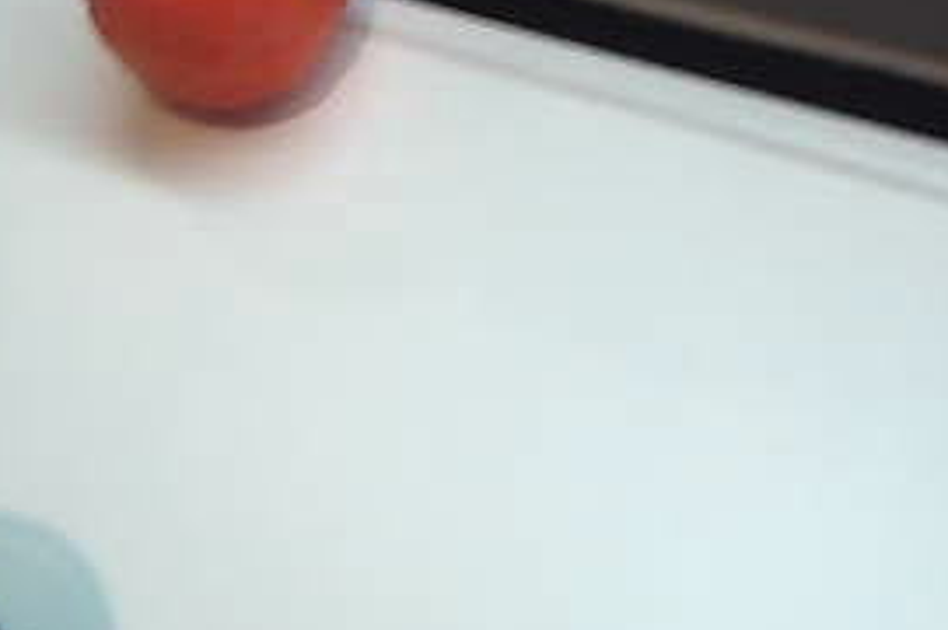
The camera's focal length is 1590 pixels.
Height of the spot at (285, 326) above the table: 0.0 in
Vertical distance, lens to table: 12.6 in
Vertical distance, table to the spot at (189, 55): 1.5 in
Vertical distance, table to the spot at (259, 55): 1.3 in
